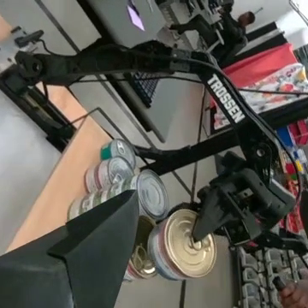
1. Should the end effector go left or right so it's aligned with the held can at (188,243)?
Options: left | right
left
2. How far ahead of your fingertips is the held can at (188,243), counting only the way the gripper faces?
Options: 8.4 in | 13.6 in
8.4 in
